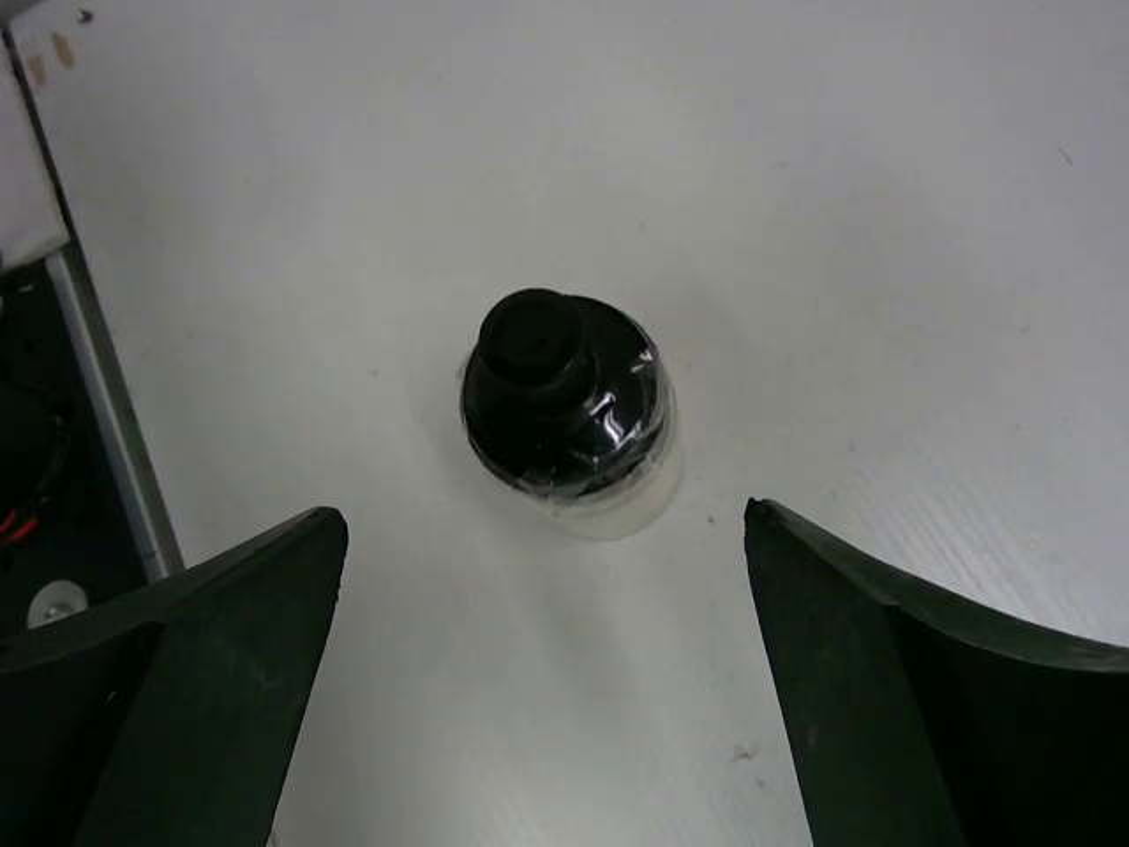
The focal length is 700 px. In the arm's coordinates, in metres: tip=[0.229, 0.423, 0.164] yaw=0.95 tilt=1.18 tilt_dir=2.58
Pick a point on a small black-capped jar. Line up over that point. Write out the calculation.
Small black-capped jar: pixel (570, 413)
Spot straight below the gripper: (606, 578)
Error right in the image: about 0.005 m (measured parallel to the ground, though from here the point appears left of the landing spot)
Error up in the image: about 0.026 m
Image right, in the arm's axes = (cos(yaw), sin(yaw)) = (cos(0.95), sin(0.95)) = (0.582, 0.813)
Image up, in the arm's axes = (-sin(yaw), cos(yaw)) = (-0.813, 0.582)
Move = error right * image right + error up * image up = 0.005 * (0.582, 0.813) + 0.026 * (-0.813, 0.582) = (-0.018, 0.019) m
Target = tip + move = (0.229, 0.423) + (-0.018, 0.019) = (0.211, 0.442) m
Distance to move = sqrt((-0.018)^2 + 0.019^2) = 0.026 m
Lined up already (within 0.02 m)? 0.026 >= 0.02, so no
